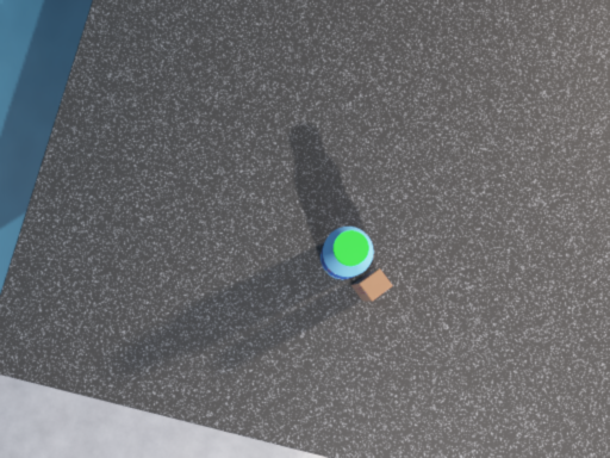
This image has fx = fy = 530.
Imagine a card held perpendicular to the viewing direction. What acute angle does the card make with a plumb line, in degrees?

~83 degrees

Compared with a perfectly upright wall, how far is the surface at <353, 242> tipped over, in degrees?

~90 degrees

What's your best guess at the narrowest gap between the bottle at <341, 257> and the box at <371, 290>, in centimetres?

~0.6 cm

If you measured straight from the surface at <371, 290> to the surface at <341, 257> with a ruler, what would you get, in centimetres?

~5.3 cm

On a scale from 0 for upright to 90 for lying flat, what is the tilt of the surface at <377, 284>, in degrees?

~90 degrees

